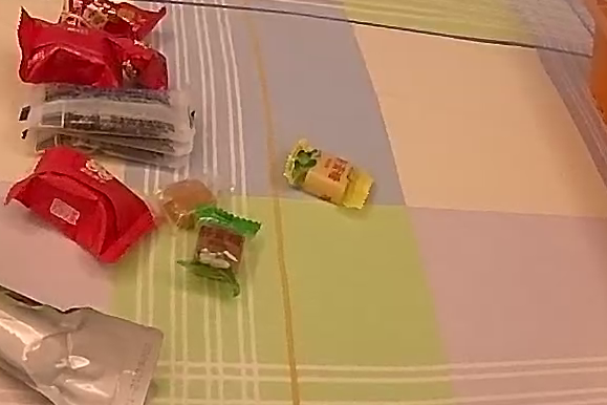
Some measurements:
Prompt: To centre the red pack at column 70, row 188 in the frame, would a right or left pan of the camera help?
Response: left

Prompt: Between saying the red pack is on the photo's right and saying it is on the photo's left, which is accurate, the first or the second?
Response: the second

